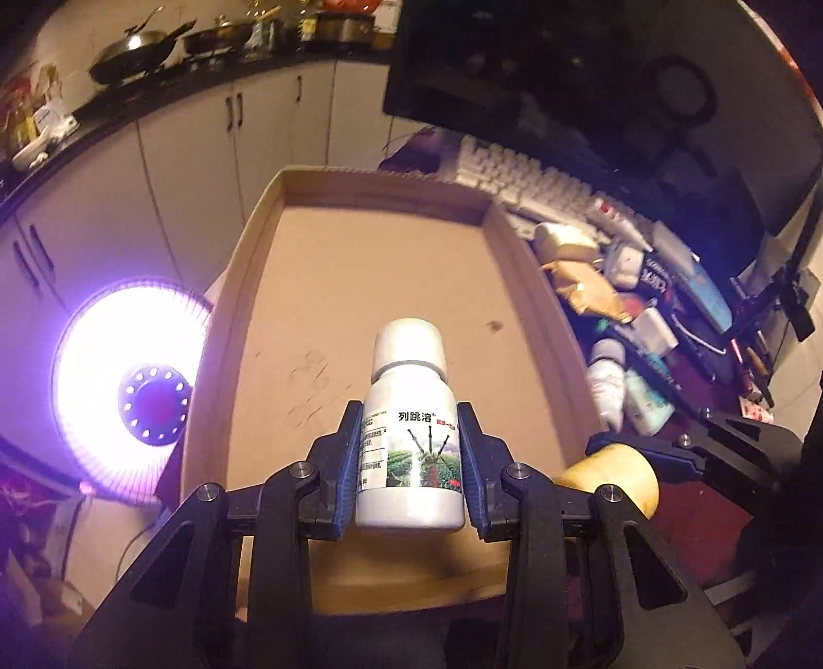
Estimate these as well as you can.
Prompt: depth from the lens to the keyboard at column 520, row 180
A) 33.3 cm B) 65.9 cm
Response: A)

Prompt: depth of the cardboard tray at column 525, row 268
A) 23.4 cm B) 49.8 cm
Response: A)

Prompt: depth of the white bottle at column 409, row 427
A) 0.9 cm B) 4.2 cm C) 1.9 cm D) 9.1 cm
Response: D)

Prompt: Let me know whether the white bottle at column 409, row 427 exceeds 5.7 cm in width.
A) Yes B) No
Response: B)

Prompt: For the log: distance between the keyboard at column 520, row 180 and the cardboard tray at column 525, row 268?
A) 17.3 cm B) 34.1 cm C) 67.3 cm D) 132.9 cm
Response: A)

